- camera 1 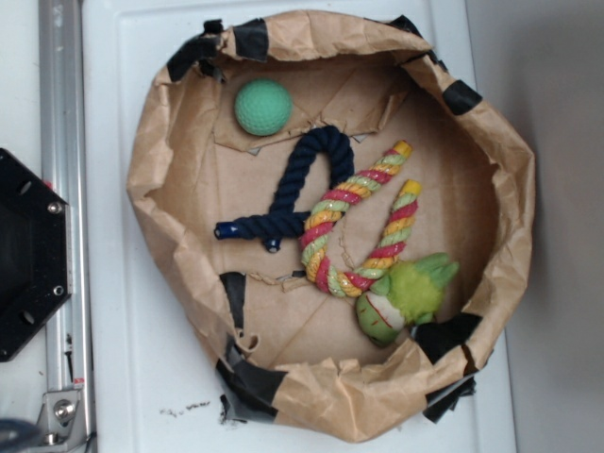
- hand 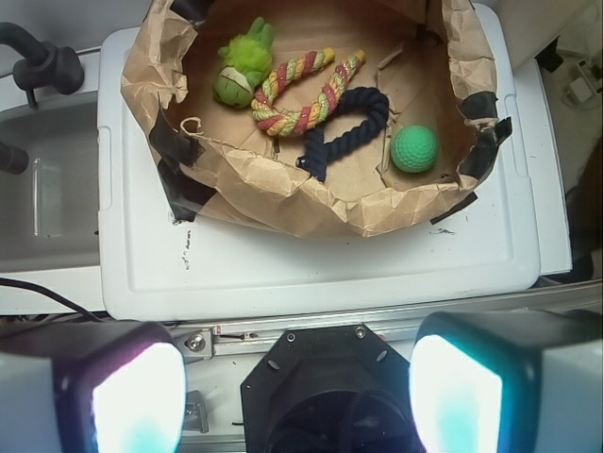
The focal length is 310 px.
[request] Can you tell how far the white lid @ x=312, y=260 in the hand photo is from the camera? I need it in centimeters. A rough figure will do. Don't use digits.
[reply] Twenty-eight centimetres
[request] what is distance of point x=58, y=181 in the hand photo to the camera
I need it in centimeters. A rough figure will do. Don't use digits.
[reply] Thirty-two centimetres
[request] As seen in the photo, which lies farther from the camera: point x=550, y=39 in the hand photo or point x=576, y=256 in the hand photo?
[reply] Point x=576, y=256 in the hand photo
